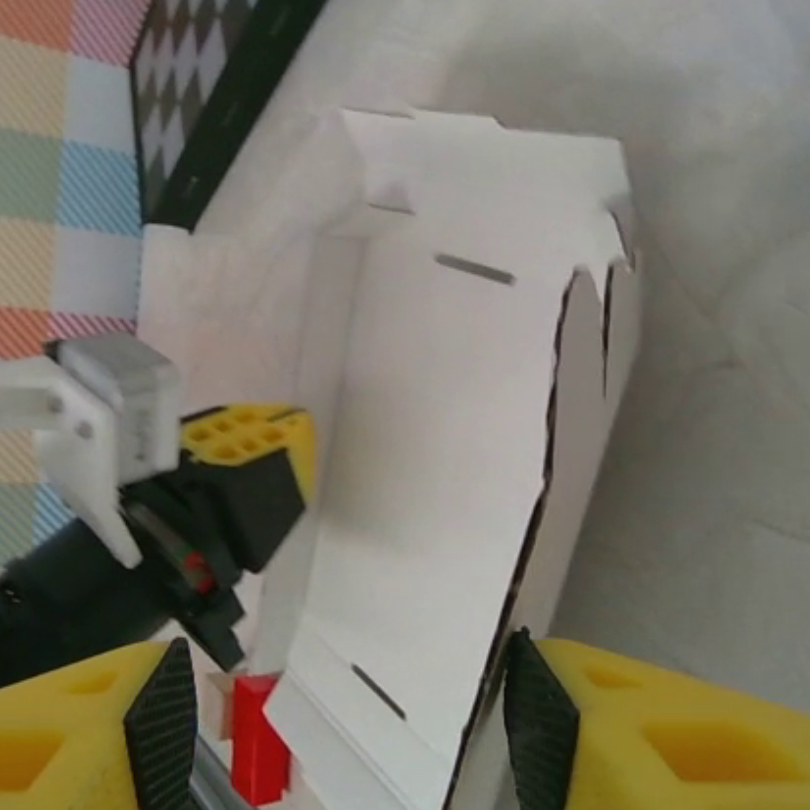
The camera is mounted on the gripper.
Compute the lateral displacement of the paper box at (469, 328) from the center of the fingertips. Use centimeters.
For the paper box at (469, 328): 5.0 cm to the right.
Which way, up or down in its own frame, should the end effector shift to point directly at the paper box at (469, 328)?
In the gripper frame, the vertical direction toward the paper box at (469, 328) is down.
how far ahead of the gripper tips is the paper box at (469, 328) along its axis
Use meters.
0.215 m or so.
